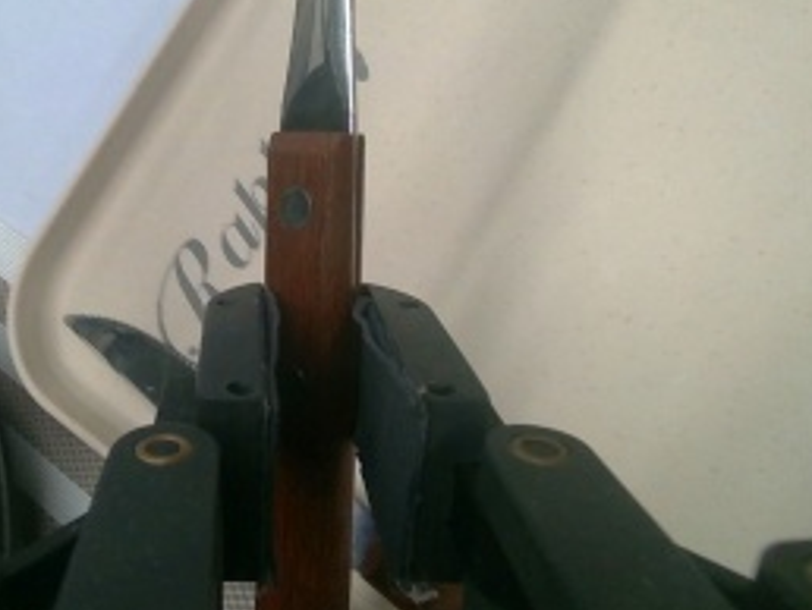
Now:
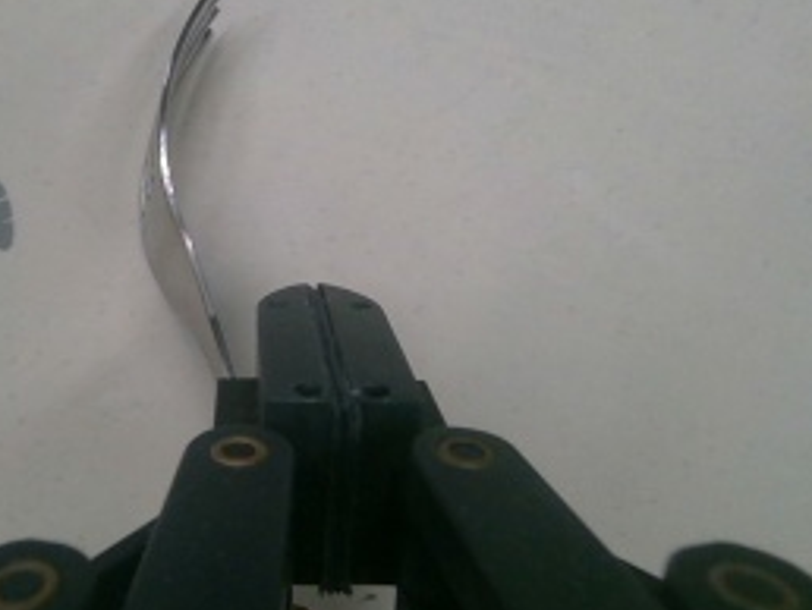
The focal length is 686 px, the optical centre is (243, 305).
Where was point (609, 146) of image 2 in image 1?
out of view
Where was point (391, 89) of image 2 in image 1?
out of view
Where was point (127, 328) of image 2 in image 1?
[458, 106]
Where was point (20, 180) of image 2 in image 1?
[364, 36]
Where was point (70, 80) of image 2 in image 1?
out of view
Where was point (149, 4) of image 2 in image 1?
out of view
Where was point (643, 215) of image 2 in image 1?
out of view
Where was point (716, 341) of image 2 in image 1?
out of view
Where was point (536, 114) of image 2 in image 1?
out of view
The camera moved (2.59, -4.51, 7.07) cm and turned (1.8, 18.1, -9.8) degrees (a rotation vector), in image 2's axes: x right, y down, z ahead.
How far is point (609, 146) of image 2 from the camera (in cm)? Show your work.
Same point in image 1: out of view, so can't triangulate
Estimated depth ≈ 13.1 cm
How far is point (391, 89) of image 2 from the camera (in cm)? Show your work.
Same point in image 1: out of view, so can't triangulate
Estimated depth ≈ 13.4 cm
